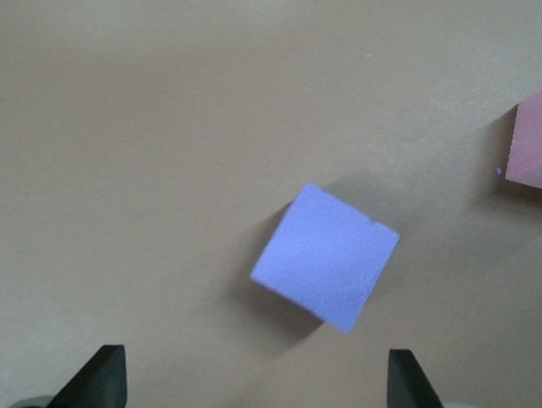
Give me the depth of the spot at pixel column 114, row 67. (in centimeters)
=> 31 cm.
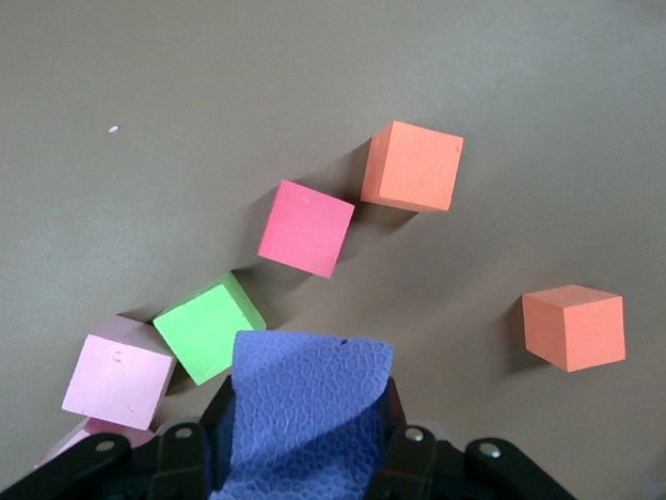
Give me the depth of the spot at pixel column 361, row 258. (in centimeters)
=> 39 cm.
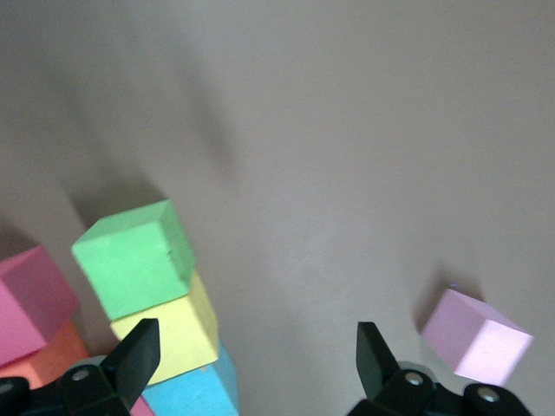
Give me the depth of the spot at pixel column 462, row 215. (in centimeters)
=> 34 cm.
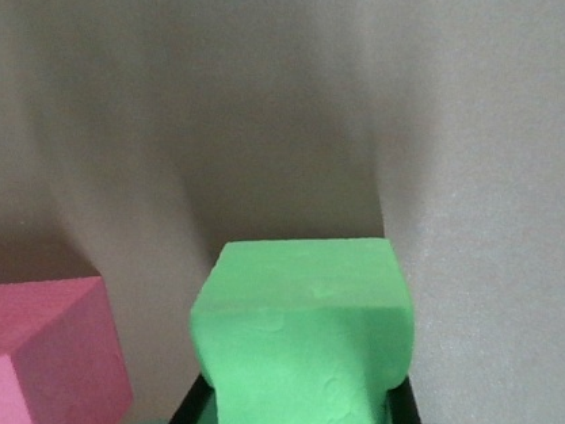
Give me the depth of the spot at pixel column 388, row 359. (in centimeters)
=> 14 cm.
